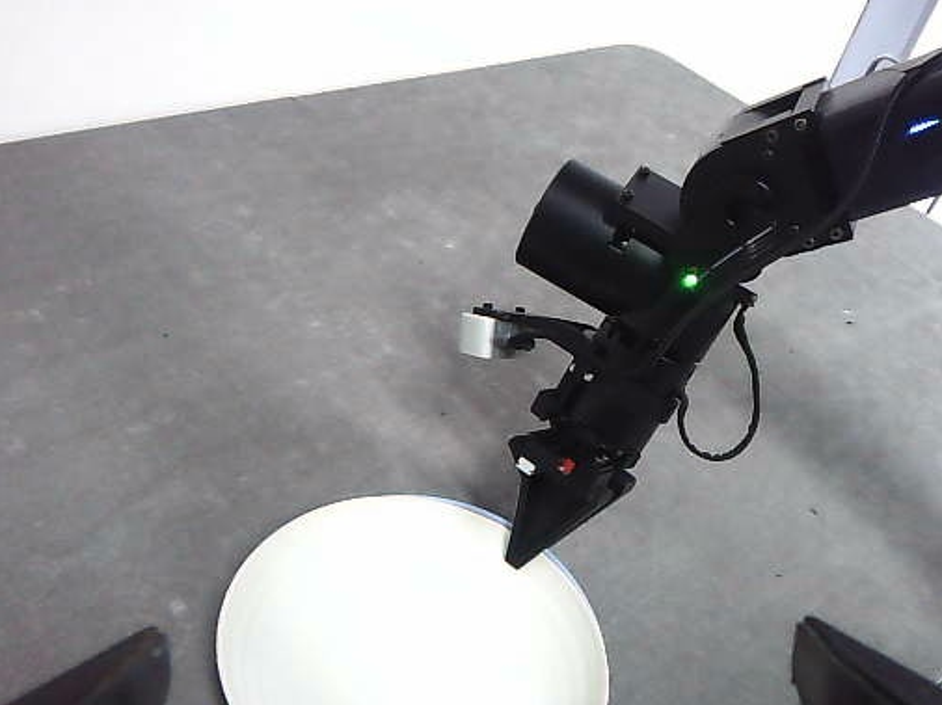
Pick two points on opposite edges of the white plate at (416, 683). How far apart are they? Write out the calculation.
Real span ≈ 20.3 cm
Opposite edges: (224, 687), (603, 649)
Span in the image = √((603 - 224)² + (687 - 649)²) = 381 px
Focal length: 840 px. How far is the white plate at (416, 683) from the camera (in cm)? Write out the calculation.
Depth = focal length · real span / span in the image = 840 · 20.3 / 381 = 44.8 cm
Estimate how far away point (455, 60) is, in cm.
98.9
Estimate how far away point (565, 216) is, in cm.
41.5
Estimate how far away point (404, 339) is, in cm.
64.7
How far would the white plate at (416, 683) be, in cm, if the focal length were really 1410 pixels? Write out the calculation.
Depth = focal length · real span / span in the image = 1410 · 20.3 / 381 = 75.1 cm
